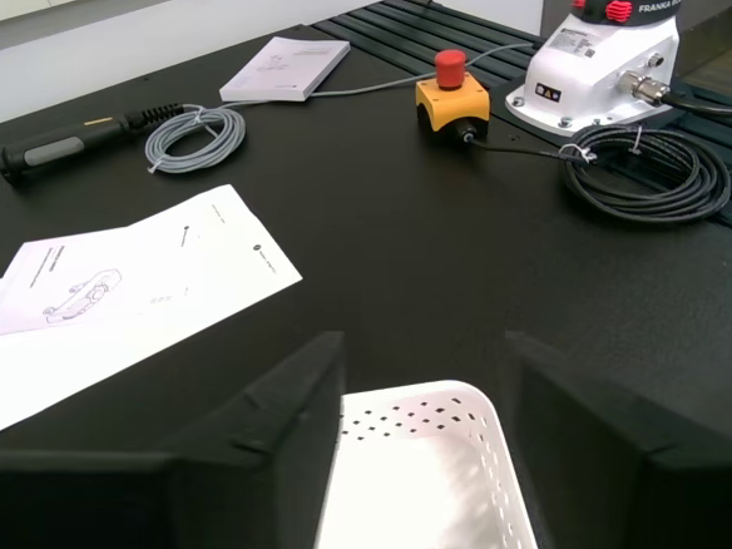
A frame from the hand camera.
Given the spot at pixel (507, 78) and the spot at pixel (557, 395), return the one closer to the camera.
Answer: the spot at pixel (557, 395)
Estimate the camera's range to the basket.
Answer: 33.7 cm
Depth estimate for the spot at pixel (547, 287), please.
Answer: 43.3 cm
